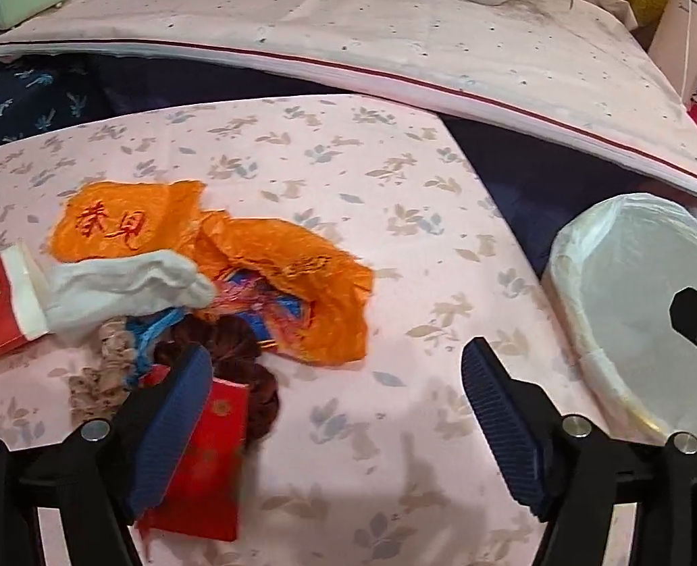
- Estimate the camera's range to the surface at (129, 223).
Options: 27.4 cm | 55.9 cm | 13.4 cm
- 27.4 cm
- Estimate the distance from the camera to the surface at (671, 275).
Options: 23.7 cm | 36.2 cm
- 36.2 cm
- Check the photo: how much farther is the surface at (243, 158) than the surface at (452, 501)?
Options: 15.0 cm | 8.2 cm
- 15.0 cm
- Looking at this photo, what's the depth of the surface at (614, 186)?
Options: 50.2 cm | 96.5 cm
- 50.2 cm
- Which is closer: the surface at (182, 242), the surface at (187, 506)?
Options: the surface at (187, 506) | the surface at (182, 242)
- the surface at (187, 506)
